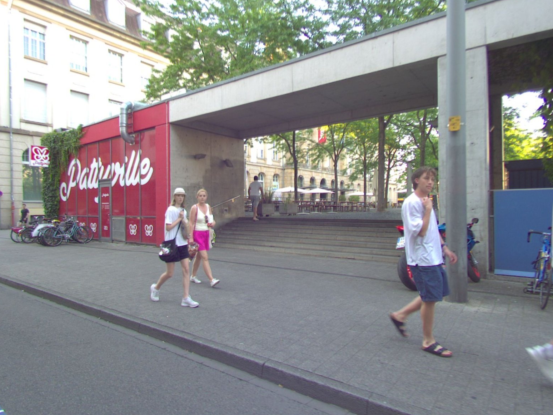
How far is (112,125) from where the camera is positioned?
1398cm

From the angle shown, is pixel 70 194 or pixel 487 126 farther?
pixel 70 194

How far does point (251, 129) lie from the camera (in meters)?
14.5

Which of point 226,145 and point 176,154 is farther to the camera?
point 226,145

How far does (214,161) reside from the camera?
13731 mm

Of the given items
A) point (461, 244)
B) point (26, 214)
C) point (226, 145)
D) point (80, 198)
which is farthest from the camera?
point (26, 214)

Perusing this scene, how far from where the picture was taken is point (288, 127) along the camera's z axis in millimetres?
13506

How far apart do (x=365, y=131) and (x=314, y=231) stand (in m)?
22.8

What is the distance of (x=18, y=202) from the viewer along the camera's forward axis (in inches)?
997

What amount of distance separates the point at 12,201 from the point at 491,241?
96.4 ft

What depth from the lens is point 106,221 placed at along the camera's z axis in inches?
568

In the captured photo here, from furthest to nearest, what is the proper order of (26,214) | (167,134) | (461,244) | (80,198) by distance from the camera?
1. (26,214)
2. (80,198)
3. (167,134)
4. (461,244)

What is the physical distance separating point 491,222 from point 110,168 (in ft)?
43.1

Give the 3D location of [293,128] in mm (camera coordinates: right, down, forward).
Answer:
(613, -2877, 13427)

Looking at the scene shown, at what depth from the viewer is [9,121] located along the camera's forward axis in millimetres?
24848

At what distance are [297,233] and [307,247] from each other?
4.69 ft

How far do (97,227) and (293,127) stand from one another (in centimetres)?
929

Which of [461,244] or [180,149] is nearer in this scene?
[461,244]

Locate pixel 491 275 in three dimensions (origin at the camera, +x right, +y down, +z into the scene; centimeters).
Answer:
(379, 117, 665)

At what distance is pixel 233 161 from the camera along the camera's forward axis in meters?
14.6

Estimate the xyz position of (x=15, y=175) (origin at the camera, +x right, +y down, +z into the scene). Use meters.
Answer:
(-19.41, -2.32, 25.15)

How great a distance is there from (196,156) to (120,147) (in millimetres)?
3561

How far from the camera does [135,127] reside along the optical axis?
516 inches
